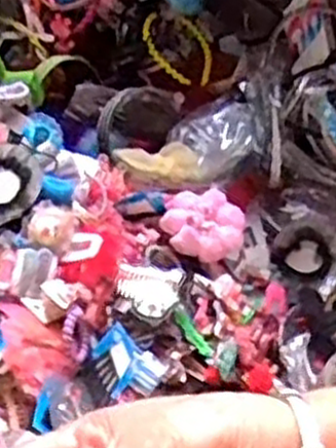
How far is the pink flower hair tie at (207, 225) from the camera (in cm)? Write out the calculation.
Edge pixels: (158, 225), (246, 225)
Physical size ~ 10.4 cm
Size in the image = 246 - 158 = 88 px
Focal length ~ 810 px
Depth = focal length * physical size / size in the image = 810 * 10.4 / 88 = 95.7 cm
